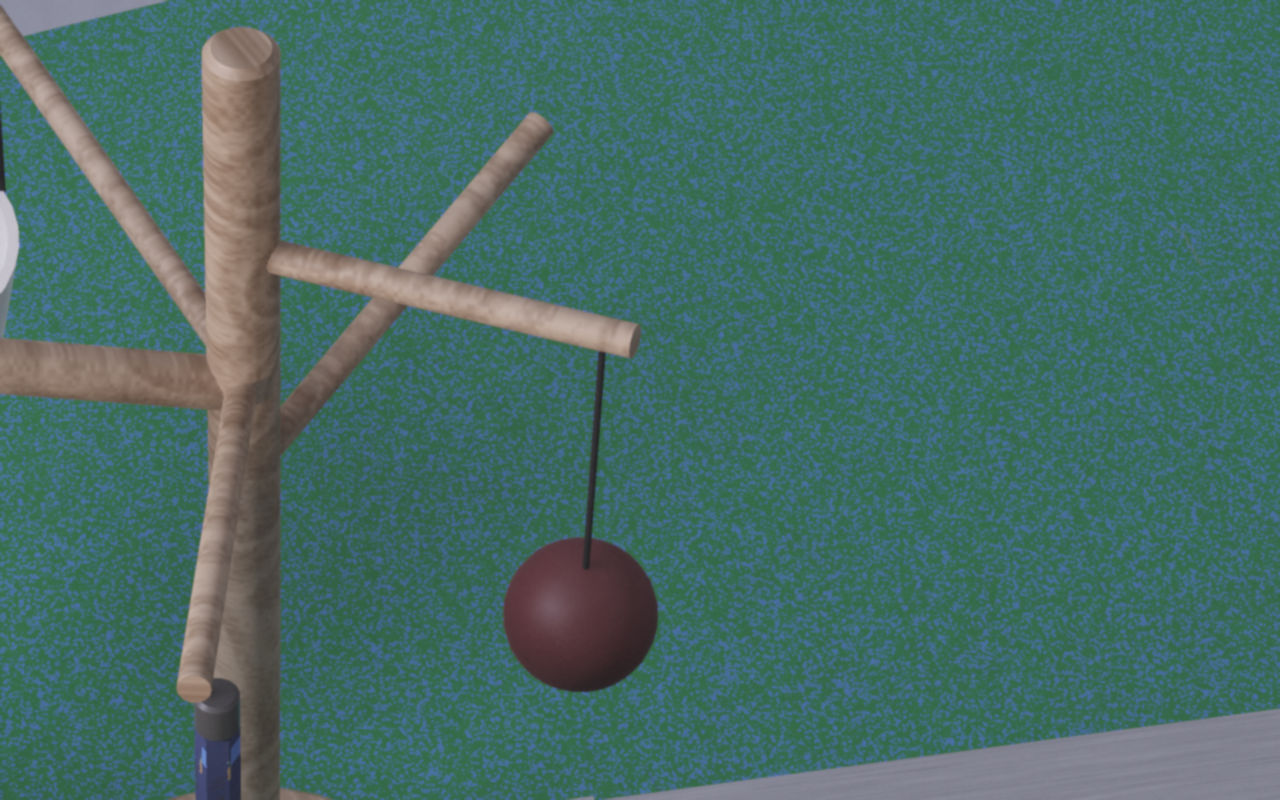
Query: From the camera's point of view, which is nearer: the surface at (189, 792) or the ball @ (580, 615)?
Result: the ball @ (580, 615)
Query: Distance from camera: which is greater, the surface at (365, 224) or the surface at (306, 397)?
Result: the surface at (365, 224)
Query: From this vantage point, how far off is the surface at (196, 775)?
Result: 1.09 m
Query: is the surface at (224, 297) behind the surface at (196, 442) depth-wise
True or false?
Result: false
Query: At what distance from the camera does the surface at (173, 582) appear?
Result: 1.45 m
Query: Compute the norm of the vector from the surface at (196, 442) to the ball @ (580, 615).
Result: 0.36 m
